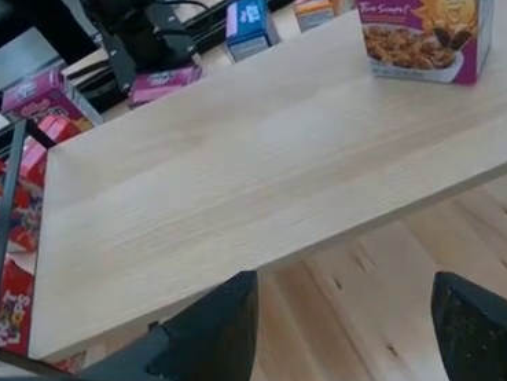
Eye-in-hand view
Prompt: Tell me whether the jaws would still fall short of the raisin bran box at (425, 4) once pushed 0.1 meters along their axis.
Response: Yes.

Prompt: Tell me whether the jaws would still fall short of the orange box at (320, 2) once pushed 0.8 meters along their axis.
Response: No.

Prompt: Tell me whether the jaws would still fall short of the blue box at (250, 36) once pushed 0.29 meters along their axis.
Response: Yes.

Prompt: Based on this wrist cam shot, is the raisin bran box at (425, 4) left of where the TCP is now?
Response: No.

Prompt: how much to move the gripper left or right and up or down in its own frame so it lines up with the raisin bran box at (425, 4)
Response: You'd move 0.058 meters right and 0.080 meters up.

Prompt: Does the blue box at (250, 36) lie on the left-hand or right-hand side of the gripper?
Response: From what I can see, left.

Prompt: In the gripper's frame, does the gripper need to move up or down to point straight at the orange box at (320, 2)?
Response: Shift up.

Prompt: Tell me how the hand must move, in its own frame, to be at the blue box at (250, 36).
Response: Move the gripper 0.066 meters left, 0.068 meters up and 0.383 meters forward.

